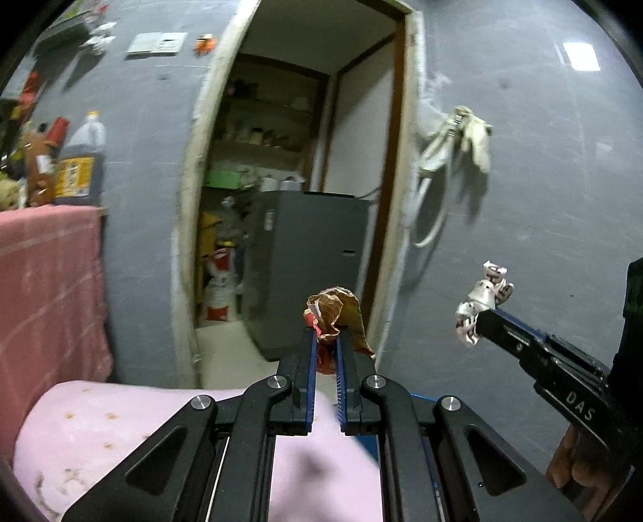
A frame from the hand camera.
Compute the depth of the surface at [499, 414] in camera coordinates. 533 millimetres.
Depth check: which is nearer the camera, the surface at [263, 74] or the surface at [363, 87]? The surface at [363, 87].
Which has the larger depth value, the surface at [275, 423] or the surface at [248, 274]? The surface at [248, 274].
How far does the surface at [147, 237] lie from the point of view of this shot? 517 millimetres.
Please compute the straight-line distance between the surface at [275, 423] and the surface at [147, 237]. 645 millimetres.
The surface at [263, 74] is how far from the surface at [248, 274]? 1676 millimetres.
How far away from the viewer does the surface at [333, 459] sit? 221 millimetres.
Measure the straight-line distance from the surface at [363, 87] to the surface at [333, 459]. 1852 millimetres.
